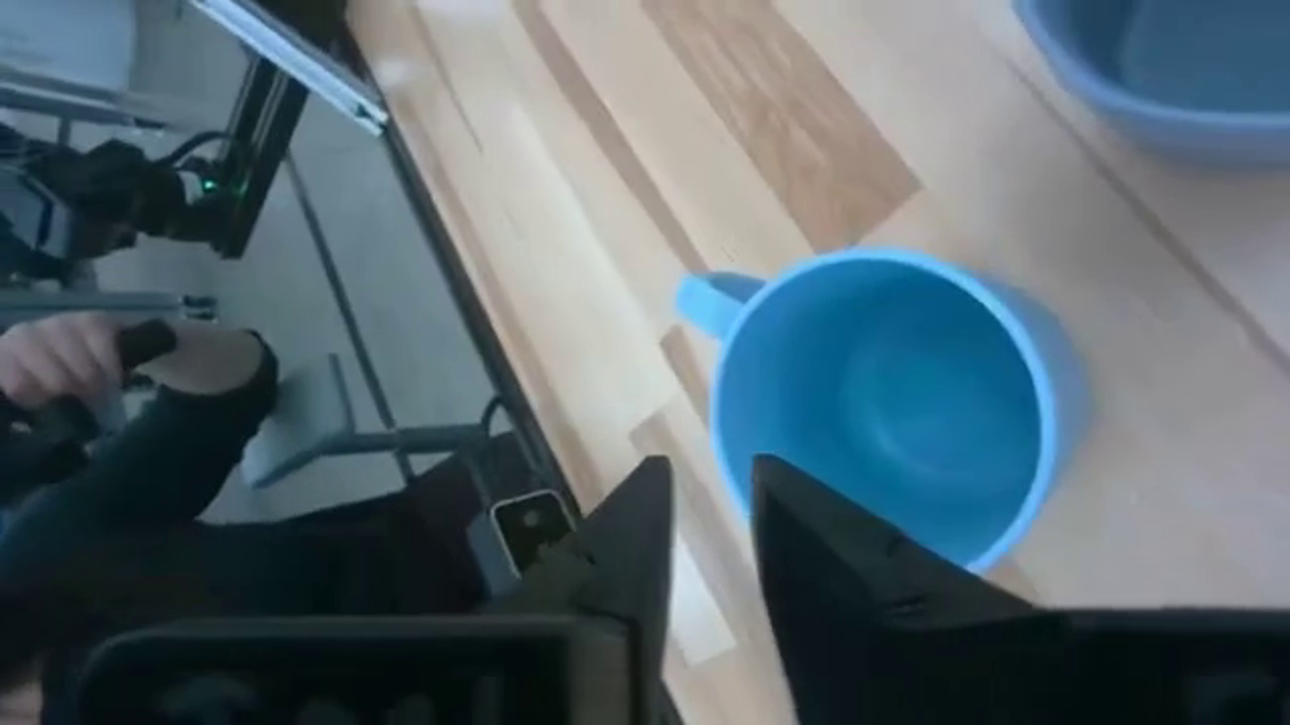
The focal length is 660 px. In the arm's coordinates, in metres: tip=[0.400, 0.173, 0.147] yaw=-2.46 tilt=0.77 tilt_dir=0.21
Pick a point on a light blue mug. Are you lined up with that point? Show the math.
Light blue mug: at (901, 371)
Going straight down, the gripper lands at: (969, 408)
Gap right in the picture: about -0.024 m
Gap up in the picture: about 0.012 m
Picture right, in the arm's axes = (cos(yaw), sin(yaw)) = (cos(-2.46), sin(-2.46)) = (-0.777, -0.630)
Picture up, in the arm's axes = (-sin(yaw), cos(yaw)) = (0.630, -0.777)
Move = gap right * picture right + gap up * picture up = -0.024 * (-0.777, -0.630) + 0.012 * (0.630, -0.777) = (0.026, 0.006) m
Target = tip + move = (0.400, 0.173) + (0.026, 0.006) = (0.426, 0.179) m
Distance to move = sqrt(0.026^2 + 0.006^2) = 0.027 m
Lined up (within 0.02 m)? 0.027 >= 0.02, so no
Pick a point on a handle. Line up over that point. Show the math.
Handle: at (714, 293)
Going straight down, the gripper lands at: (969, 408)
Gap right in the picture: about -0.054 m
Gap up in the picture: about 0.037 m
Picture right, in the arm's axes = (cos(yaw), sin(yaw)) = (cos(-2.46), sin(-2.46)) = (-0.777, -0.630)
Picture up, in the arm's axes = (-sin(yaw), cos(yaw)) = (0.630, -0.777)
Move = gap right * picture right + gap up * picture up = -0.054 * (-0.777, -0.630) + 0.037 * (0.630, -0.777) = (0.065, 0.005) m
Target = tip + move = (0.400, 0.173) + (0.065, 0.005) = (0.465, 0.178) m
Distance to move = sqrt(0.065^2 + 0.005^2) = 0.065 m
Lined up already (within 0.02 m)? 0.065 >= 0.02, so no
